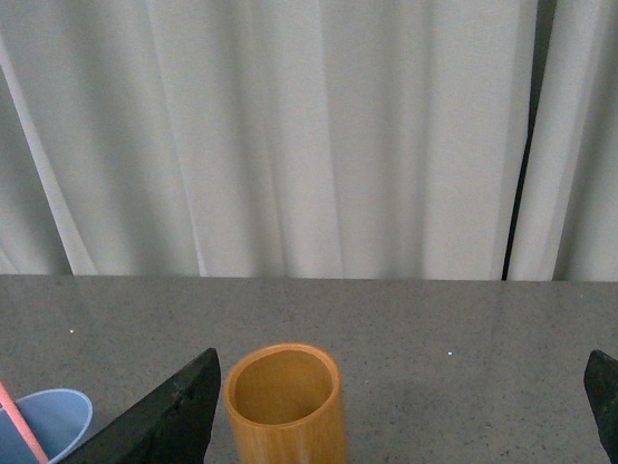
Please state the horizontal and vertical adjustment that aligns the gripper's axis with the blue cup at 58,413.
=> The alignment correction needed for the blue cup at 58,413 in the gripper's own frame is 237 millimeters left and 199 millimeters down.
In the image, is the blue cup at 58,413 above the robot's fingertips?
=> No.
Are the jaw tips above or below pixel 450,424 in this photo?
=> In the photo, the jaw tips are above pixel 450,424.
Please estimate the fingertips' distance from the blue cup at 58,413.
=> Right now, the blue cup at 58,413 is 347 millimeters from the gripper tips.
